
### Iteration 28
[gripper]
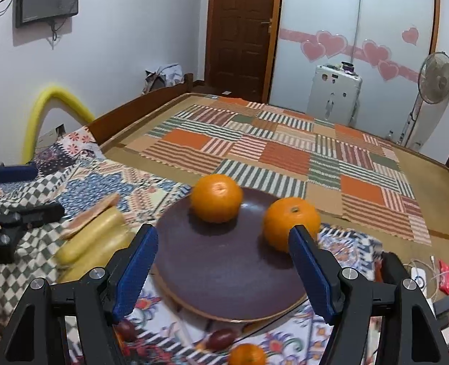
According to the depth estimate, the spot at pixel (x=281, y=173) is 721 mm from the camera.
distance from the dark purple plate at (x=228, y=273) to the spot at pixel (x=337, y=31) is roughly 2061 mm
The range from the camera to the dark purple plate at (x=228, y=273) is 229 mm.

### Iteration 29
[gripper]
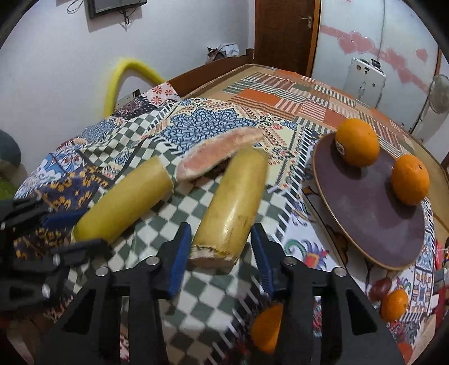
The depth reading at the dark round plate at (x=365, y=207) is 137 mm.

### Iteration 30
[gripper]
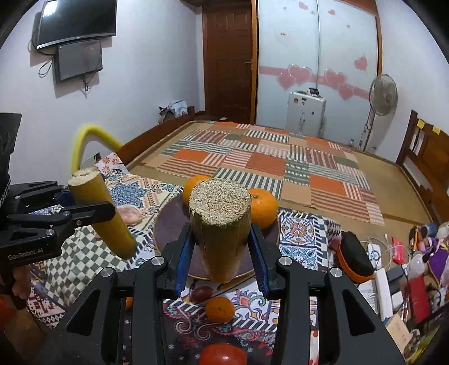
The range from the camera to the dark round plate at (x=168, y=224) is 271 mm.
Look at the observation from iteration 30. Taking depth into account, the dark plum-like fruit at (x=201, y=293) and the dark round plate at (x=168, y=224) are 127 mm apart.
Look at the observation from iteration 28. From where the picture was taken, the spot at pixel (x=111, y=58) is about 1303 mm away.
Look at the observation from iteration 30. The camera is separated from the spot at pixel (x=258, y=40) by 1403 mm.
